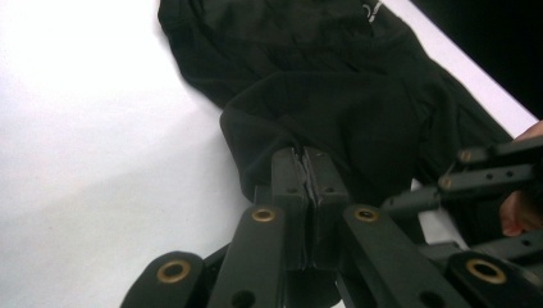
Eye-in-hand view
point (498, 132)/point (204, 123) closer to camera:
Point (204, 123).
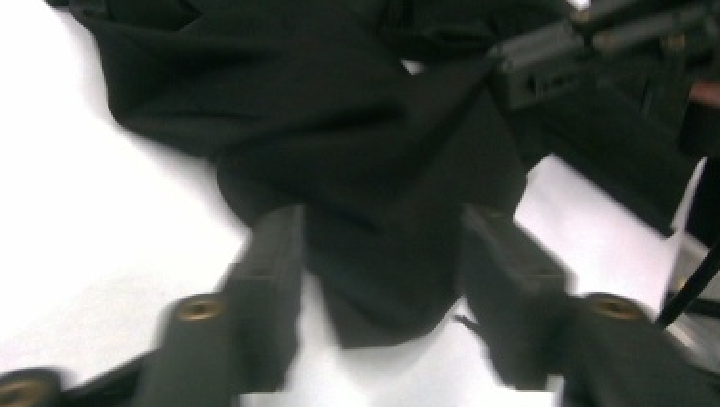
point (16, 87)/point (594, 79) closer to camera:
Point (16, 87).
